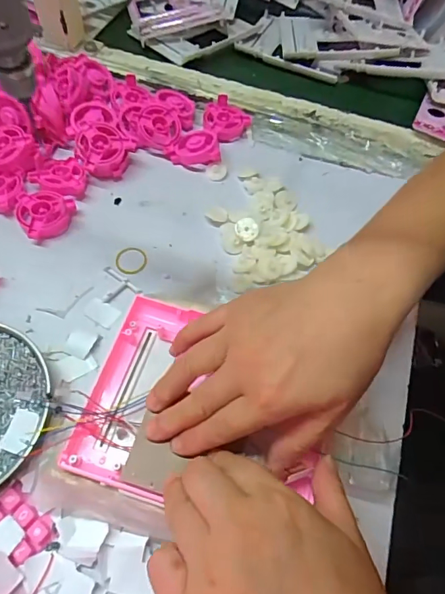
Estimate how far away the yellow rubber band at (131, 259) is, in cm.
40.8
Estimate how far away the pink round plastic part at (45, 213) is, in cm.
42.3
